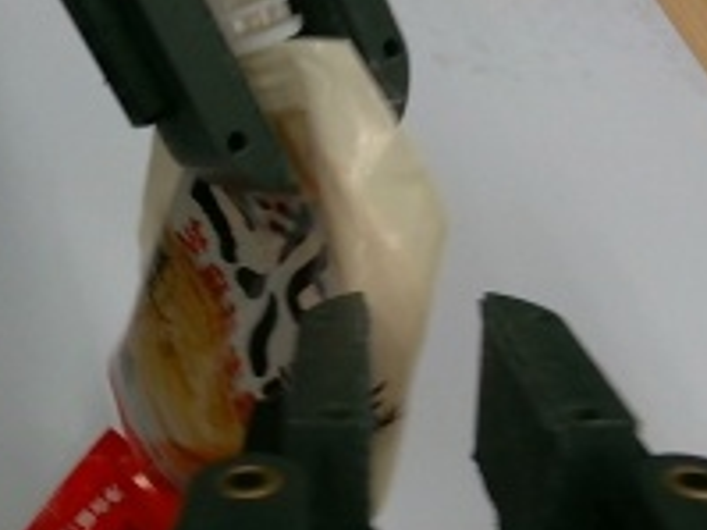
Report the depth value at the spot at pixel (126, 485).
256 millimetres.
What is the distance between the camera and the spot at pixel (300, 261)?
128 millimetres.
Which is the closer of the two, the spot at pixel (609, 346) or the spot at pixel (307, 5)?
The spot at pixel (307, 5).
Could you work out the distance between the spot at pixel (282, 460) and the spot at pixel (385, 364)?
46 millimetres.
